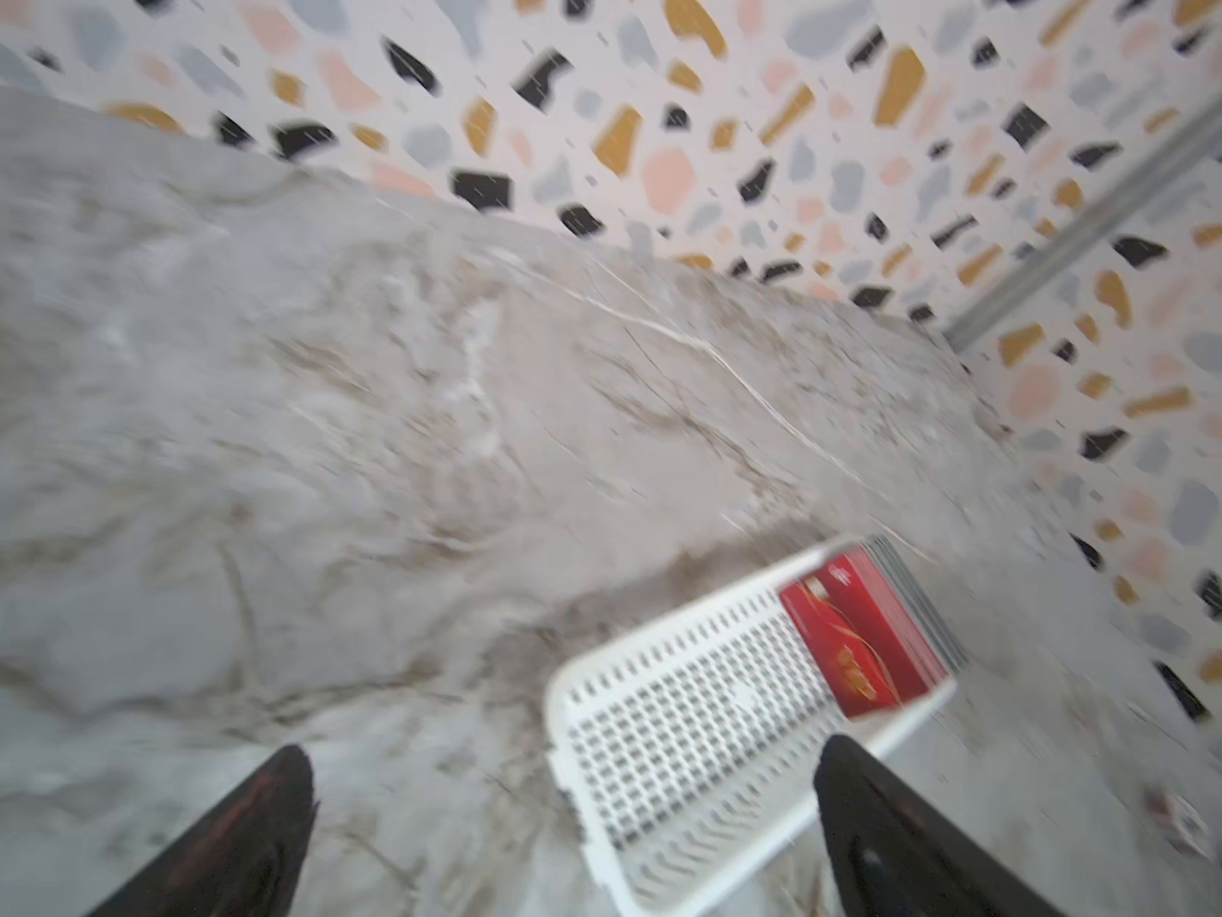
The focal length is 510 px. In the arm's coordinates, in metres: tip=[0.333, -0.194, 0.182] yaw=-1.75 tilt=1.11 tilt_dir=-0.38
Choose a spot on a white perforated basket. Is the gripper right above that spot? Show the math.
White perforated basket: at (691, 717)
Where the gripper would land: (420, 818)
Gap right in the picture ≈ 0.146 m
Gap up in the picture ≈ 0.047 m
Picture right, in the arm's axes = (cos(yaw), sin(yaw)) = (cos(-1.75), sin(-1.75)) = (-0.178, -0.984)
Picture up, in the arm's axes = (-sin(yaw), cos(yaw)) = (0.984, -0.178)
Move = gap right × picture right + gap up × picture up = 0.146 × (-0.178, -0.984) + 0.047 × (0.984, -0.178) = (0.020, -0.152) m
Goal = tip + move = (0.333, -0.194) + (0.020, -0.152) = (0.353, -0.346) m
Distance to move = √(0.020² + (-0.152)²) = 0.153 m
Lined up (within 0.02 m)? 0.153 ≥ 0.02, so no
